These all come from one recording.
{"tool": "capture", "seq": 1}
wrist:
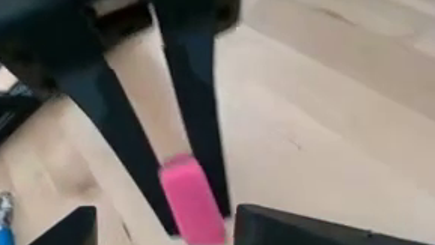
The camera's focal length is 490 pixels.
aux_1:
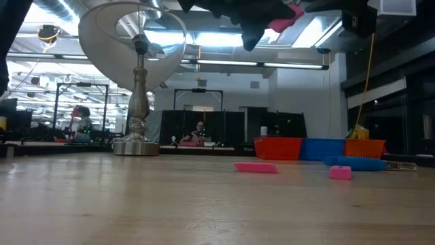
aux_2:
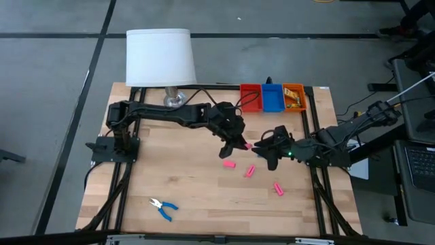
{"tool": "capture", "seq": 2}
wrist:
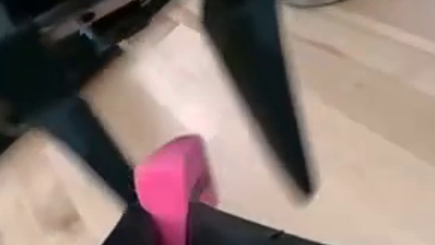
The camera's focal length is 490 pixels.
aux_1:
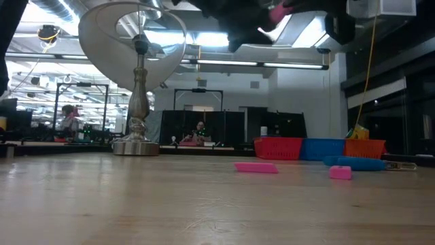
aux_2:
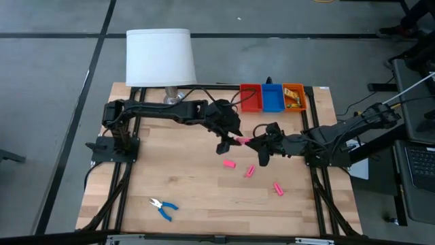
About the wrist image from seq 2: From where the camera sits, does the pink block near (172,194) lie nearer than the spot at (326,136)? Yes
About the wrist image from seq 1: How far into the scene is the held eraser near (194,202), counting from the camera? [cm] Around 14.5 cm
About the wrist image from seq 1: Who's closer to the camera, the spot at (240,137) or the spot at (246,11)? The spot at (240,137)
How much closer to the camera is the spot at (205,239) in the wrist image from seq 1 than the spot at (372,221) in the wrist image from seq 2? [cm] 21.3 cm
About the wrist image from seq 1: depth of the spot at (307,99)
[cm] Around 45.3 cm
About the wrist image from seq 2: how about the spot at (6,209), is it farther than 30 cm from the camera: Yes
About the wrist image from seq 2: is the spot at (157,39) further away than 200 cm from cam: No
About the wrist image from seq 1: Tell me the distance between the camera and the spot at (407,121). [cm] Around 39.9 cm
